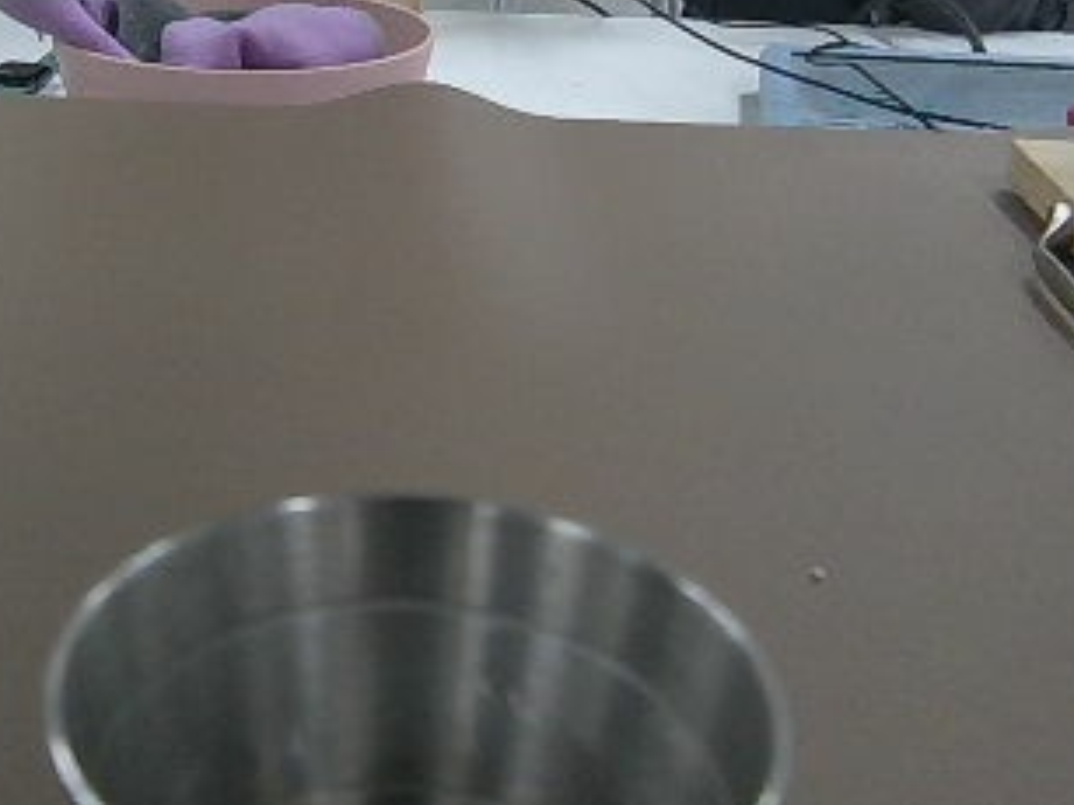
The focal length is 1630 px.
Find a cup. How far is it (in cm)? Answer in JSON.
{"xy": [383, 743], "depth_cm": 12.7}
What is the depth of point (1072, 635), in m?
0.317
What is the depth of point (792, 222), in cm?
54.6
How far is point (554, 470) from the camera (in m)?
0.377
